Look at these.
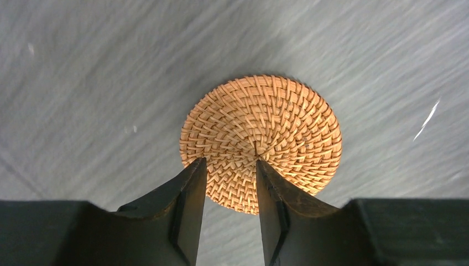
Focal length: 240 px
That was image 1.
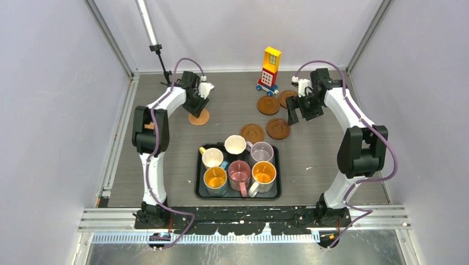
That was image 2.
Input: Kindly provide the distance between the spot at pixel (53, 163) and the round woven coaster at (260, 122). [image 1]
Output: Somewhere around 154 millimeters.
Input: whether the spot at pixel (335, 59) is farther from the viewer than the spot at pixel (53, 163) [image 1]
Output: no
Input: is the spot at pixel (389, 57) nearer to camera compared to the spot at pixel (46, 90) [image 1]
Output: yes
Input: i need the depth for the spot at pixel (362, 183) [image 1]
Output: Approximately 158 millimeters.
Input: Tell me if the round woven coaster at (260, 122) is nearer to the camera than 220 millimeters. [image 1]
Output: yes
